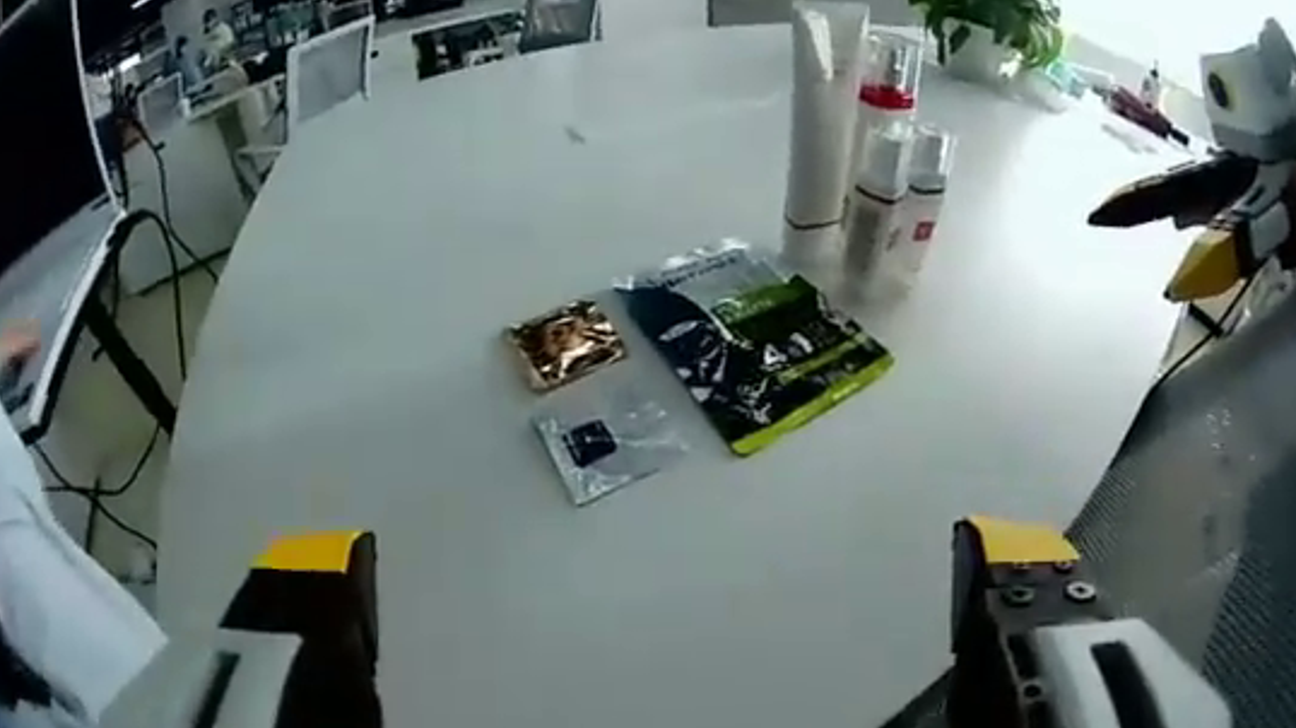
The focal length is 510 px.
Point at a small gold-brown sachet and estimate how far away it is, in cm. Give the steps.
Location: (569, 343)
Edges: (524, 361), (613, 323)
Size in pixels = √((613 - 524)² + (361 - 323)²) = 97 px
Physical size ≈ 6.0 cm
Depth = focal length × physical size / size in pixels = 510 × 6.0 / 97 = 31.5 cm
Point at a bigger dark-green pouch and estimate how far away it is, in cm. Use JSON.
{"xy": [757, 343], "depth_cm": 29.6}
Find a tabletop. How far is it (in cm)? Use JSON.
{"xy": [367, 300], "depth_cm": 34.9}
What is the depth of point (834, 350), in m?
0.290
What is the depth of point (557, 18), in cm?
198.3
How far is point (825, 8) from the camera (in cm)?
25.5
